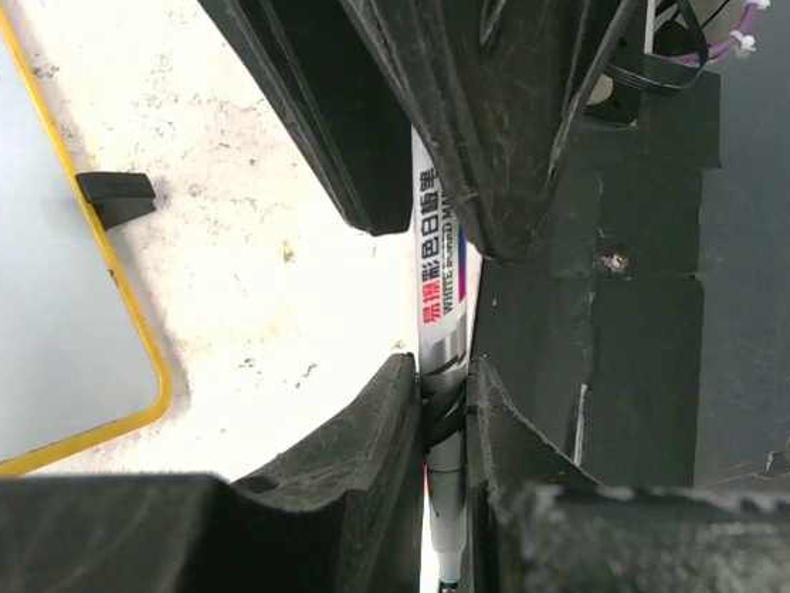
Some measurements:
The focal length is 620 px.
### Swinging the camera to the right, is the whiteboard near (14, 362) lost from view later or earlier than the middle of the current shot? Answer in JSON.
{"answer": "earlier"}

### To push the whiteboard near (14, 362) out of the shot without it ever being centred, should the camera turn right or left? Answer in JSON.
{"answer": "right"}

